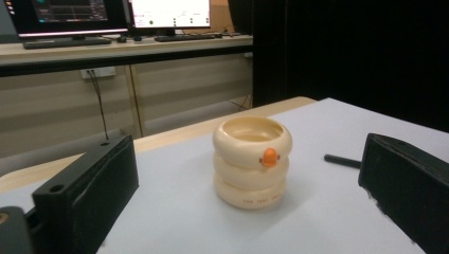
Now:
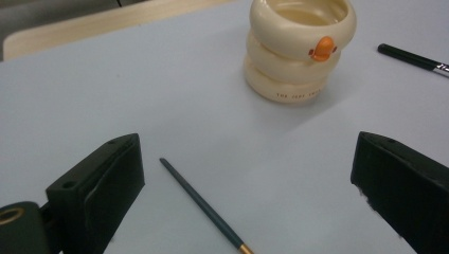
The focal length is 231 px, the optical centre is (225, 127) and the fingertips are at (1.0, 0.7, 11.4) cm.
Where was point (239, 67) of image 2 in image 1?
[211, 183]
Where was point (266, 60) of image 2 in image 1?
[231, 173]
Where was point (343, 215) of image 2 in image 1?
out of view
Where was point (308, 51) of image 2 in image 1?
[258, 160]
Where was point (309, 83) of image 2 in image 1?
[269, 187]
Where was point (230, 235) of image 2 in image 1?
out of view
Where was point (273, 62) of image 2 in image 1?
[237, 174]
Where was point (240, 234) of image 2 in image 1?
out of view
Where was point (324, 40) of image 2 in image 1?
[268, 150]
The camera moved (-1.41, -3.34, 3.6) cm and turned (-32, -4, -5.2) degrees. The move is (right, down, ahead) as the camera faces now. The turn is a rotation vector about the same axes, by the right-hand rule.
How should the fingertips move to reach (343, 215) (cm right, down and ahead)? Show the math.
In image 1: out of view, so can't triangulate
Depth ≈ 20.8 cm
Right of the camera ≈ 10.8 cm
Down from the camera ≈ 8.1 cm
From the fingertips = (right, down, depth) − fingertips = (10.8, 8.1, 20.8) − (1.0, 0.7, 11.4) = (9.8, 7.4, 9.4) cm
Between the fingers? no
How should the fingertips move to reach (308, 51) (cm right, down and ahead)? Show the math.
In image 1: (258, 160)
Lens distortion: small
Corrected for the turn = (258, 160) rotated by (32, 4, 5.2) degrees = (281, 29)
Disparity in x = 281 − 308 = -27 px
Pixels from centre = 281 − 225 = 56 px
Depth = (focal length × move right − pixels from centre × move ahead) / disparity = (231 × (-1.41) − 56 × 3.6) / (-27) = (-325.71 − 201.6) / (-27) = -527.31 / (-27) = 19.5 cm
Right of the camera = (x − centre x) × depth / focal length = (308 − 225) × 19.5 / 231 = 7.0 cm
Down from the camera = (y − centre y) × depth / focal length = (51 − 127) × 19.5 / 231 = -6.4 cm
From the fingertips = (right, down, depth) − fingertips = (7.0, -6.4, 19.5) − (1.0, 0.7, 11.4) = (6.0, -7.1, 8.1) cm
Between the fingers? no
